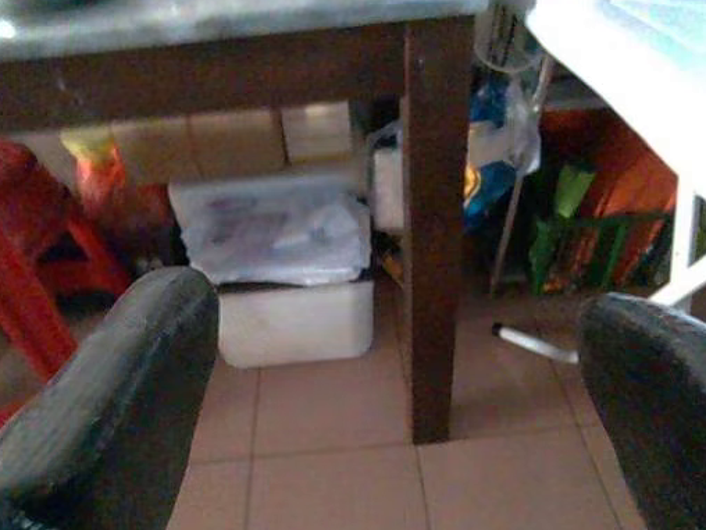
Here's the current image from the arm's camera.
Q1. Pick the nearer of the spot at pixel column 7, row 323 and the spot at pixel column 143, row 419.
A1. The spot at pixel column 143, row 419.

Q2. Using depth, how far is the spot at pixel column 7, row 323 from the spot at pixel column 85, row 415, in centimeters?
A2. Approx. 88.0 centimetres.

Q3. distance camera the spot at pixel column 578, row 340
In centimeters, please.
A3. Approx. 10.3 centimetres.

